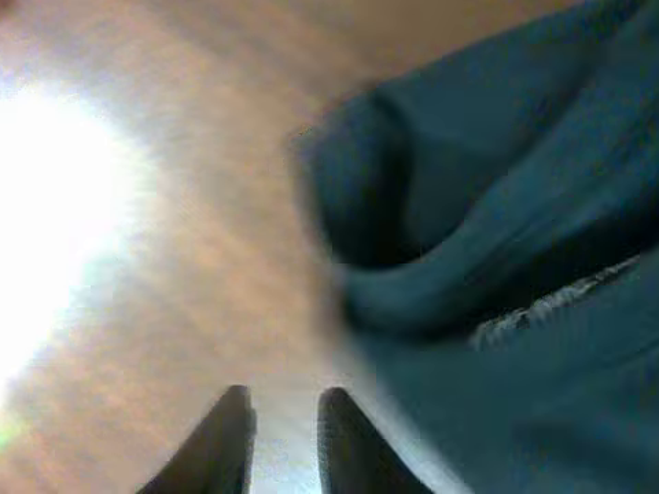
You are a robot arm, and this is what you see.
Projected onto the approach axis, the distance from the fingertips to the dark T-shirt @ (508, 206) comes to 0.08 m.
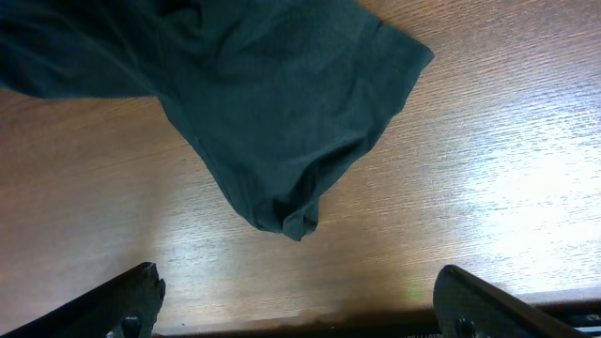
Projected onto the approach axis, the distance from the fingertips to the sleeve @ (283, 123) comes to 0.17 m.
